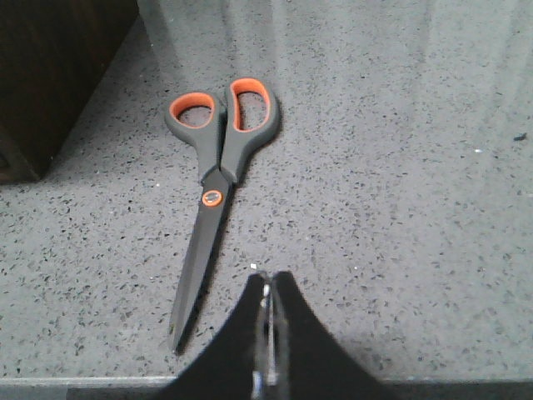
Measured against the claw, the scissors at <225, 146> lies left.
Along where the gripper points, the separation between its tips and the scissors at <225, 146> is 14.6 cm.
